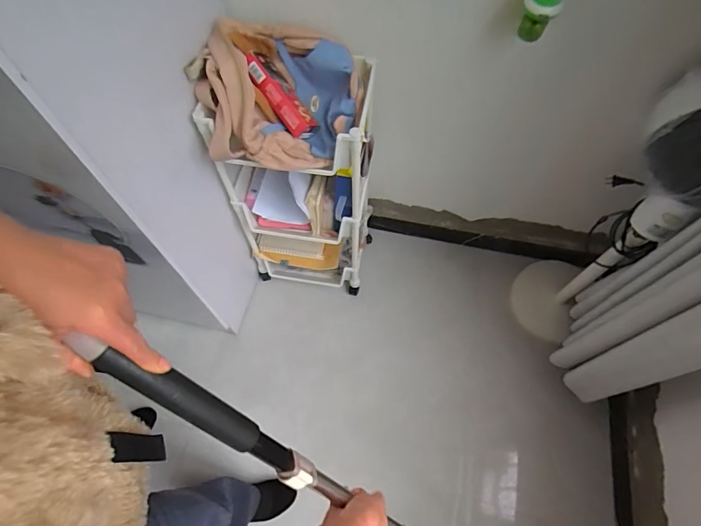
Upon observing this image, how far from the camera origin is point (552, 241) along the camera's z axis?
4.408ft

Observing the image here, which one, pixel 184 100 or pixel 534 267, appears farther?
pixel 534 267

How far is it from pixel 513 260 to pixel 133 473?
128.4cm

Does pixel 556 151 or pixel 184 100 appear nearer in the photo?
pixel 184 100

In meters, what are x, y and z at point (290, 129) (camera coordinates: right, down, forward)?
(-0.122, -0.269, 0.837)

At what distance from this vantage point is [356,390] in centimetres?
127.0

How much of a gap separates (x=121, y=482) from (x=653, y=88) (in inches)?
46.36

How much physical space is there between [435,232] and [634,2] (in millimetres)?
811

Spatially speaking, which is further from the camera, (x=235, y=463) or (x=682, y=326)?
(x=235, y=463)

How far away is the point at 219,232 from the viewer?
1040mm

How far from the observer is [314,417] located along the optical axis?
1.209 m

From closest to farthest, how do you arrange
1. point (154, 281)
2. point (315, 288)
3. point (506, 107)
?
point (154, 281) < point (506, 107) < point (315, 288)

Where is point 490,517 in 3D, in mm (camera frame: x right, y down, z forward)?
(729, 1336, 2231)

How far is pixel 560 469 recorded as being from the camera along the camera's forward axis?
49.55 inches

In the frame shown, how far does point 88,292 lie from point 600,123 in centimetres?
114.5

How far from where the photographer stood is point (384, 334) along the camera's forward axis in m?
1.394

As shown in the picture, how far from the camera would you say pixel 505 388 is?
4.541 feet

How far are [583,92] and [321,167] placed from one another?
2.105 feet

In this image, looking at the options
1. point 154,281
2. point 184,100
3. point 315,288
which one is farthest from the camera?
point 315,288

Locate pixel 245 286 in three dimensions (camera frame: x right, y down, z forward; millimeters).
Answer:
(-326, 73, 1284)

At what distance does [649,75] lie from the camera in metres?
0.906

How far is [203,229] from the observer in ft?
3.262

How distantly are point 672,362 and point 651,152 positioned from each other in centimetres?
41.1
